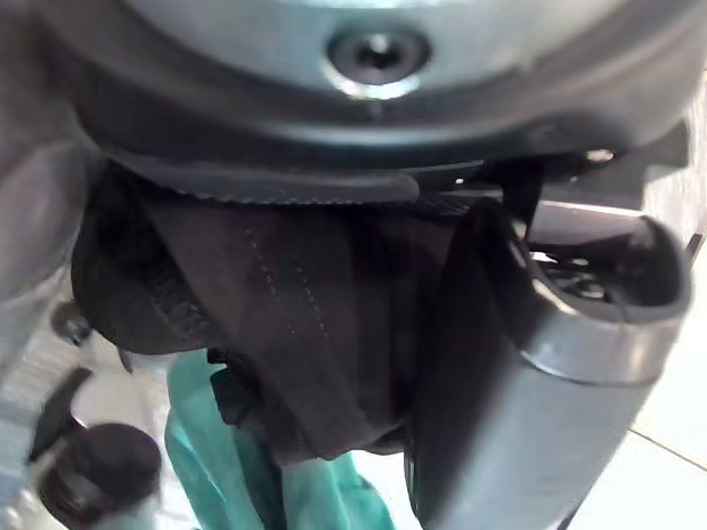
Give the depth of the spot at pixel (13, 315) relative to the camera. Use centimeters. A rough figure will do. Leave out the unit.
Answer: 11
Give the depth of the spot at pixel (55, 225) relative to the camera. Use centimeters. A rough figure will do. Leave out the unit.
Answer: 8
Please report the distance between the lens and the black cloth at (285, 318). Use centimeters. A rough figure will do. Leave out the unit.
Answer: 7
Do you think the spot at pixel (619, 325) or the spot at pixel (436, 408) is closer to the camera?
Answer: spot at pixel (619, 325)
I'm wondering how far the black cloth at (285, 318) is from the spot at pixel (13, 315). Use centimeters. A rough figure will do. Leave out the unit.
Answer: 10
Now find how far the spot at pixel (471, 478) is from the spot at pixel (55, 225). Use centimeters. A rough figure will do. Leave out the unit.
Answer: 11
i need the depth for the spot at pixel (476, 469)
Use centimeters. A rough figure will do. Leave out the unit.
Answer: 6
What is the Euclidean distance between the spot at pixel (476, 469) and the spot at pixel (1, 74), in centimeters? A rough figure will do. Leave out the unit.
Answer: 11
